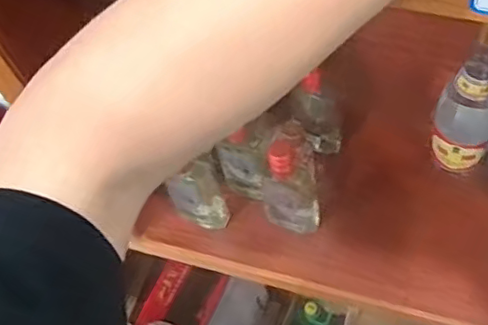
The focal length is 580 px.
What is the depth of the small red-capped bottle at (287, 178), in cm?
67.2
